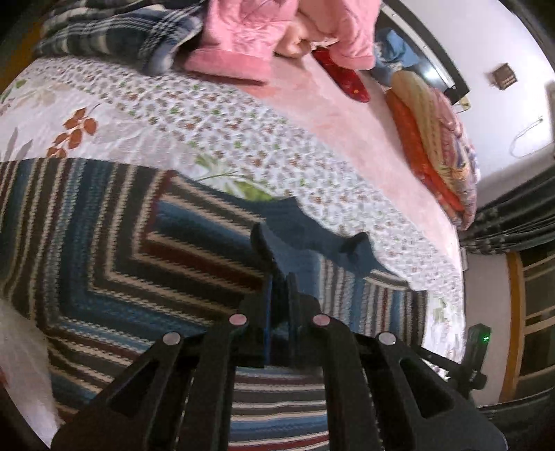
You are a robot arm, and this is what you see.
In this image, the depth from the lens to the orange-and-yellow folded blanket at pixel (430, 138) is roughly 53.7 centimetres.
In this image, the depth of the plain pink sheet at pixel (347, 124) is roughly 45.6 centimetres.
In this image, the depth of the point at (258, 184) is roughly 25.7 centimetres.
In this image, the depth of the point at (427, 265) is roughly 44.8 centimetres.
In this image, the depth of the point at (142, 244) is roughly 16.4 centimetres.
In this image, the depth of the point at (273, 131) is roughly 30.0 centimetres.
